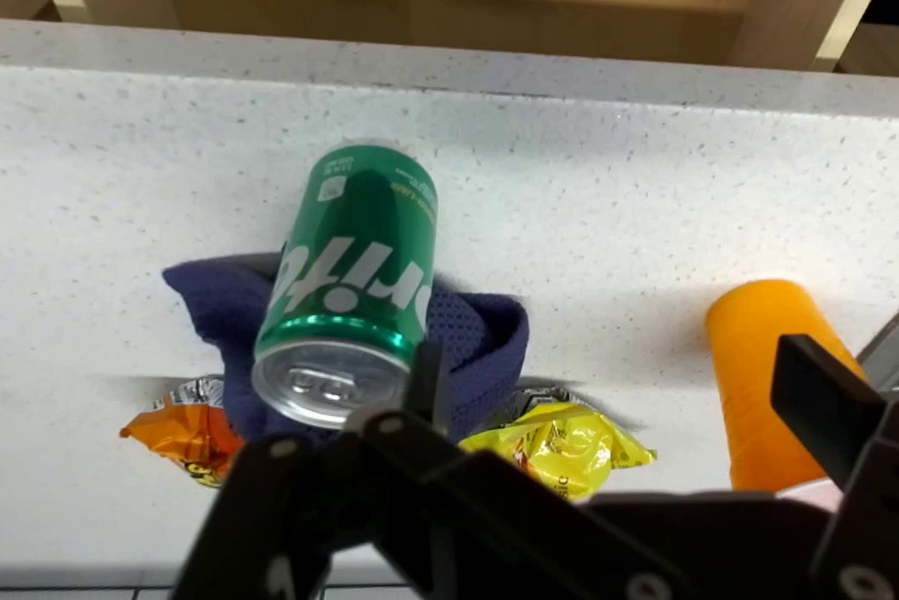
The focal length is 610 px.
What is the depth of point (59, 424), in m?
0.416
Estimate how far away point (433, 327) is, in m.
0.291
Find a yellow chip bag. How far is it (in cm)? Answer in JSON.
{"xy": [563, 442], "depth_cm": 41.9}
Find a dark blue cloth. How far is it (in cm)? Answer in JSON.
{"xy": [478, 322], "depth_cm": 31.4}
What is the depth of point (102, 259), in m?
0.298
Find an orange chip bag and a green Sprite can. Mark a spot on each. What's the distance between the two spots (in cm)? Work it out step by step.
Orange chip bag: pixel (181, 430), depth ≈ 35.9 cm
Green Sprite can: pixel (341, 334), depth ≈ 19.1 cm
Offset in the image plane ≈ 15.1 cm
Depth offset = 35.9 - 19.1 = 16.8 cm
Total distance = √(offset in the image plane² + depth offset²) = √(15.1² + 16.8²) = 22.6 cm
